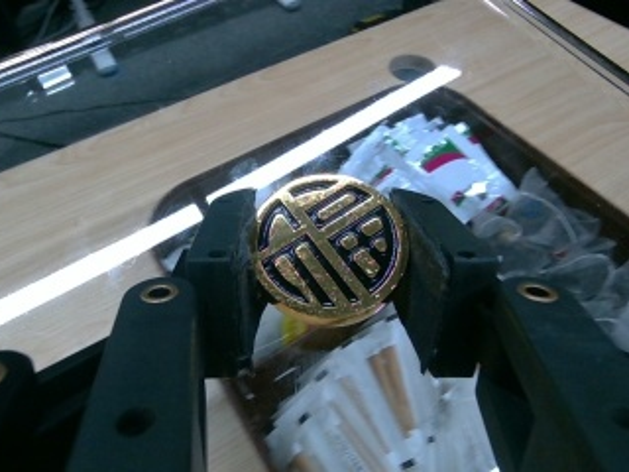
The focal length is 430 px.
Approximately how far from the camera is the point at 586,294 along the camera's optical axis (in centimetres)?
25.3

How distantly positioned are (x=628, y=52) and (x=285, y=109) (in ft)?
1.232

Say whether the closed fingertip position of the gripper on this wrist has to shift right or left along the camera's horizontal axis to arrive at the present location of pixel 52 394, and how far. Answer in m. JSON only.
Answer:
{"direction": "left", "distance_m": 0.040}

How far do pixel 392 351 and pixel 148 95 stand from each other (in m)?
1.457

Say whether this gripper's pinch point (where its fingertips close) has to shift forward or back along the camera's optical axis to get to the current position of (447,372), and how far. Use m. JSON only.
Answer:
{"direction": "back", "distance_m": 0.021}

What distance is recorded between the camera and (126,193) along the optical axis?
0.349m

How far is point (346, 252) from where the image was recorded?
102 mm

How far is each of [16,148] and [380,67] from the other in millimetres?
1320

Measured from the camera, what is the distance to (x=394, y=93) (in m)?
0.357

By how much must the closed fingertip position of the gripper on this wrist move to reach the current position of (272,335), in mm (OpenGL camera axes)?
(-23, -60, -129)

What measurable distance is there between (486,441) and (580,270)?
12.4cm

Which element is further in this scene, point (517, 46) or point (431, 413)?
point (517, 46)

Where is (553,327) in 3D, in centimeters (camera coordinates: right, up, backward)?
(3.6, -1.4, -6.6)

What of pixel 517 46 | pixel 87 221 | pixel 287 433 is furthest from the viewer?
pixel 517 46

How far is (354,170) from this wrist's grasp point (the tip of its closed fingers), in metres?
0.222

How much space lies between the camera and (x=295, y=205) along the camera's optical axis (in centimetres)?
10.5

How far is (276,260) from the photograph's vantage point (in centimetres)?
10.0

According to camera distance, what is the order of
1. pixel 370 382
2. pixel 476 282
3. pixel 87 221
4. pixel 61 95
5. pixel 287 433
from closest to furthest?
pixel 476 282
pixel 287 433
pixel 370 382
pixel 87 221
pixel 61 95

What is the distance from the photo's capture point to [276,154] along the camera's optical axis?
0.304 meters

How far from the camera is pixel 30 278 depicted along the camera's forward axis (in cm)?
30.2

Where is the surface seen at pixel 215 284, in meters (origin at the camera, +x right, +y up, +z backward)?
(-0.018, -0.009, -0.078)

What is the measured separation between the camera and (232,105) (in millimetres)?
414

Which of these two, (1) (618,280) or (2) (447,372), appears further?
(1) (618,280)

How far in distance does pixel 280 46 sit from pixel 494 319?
1692mm

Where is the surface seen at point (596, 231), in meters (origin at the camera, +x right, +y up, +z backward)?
(0.177, 0.003, -0.276)

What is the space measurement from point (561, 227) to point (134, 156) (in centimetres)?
33.7

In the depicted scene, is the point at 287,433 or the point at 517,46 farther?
the point at 517,46
